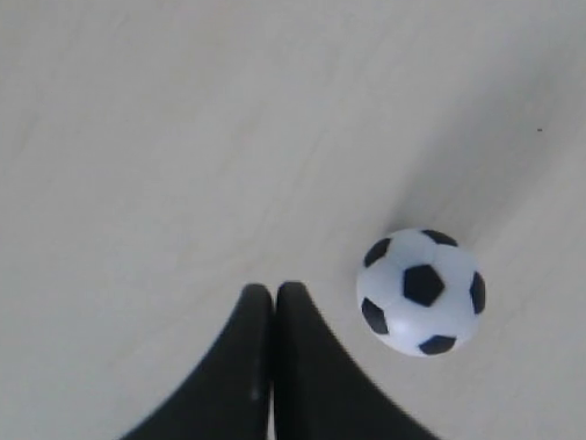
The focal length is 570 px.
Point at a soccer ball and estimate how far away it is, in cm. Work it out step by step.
Pixel: (420, 291)
Edges: (357, 292), (484, 292)
Apparent size = 484 - 357 = 127 px
Physical size ≈ 3.3 cm
Depth = focal length × physical size / apparent size = 570 × 3.3 / 127 = 14.8 cm
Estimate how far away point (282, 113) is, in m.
0.172
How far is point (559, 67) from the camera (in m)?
0.180
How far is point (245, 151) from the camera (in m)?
0.173
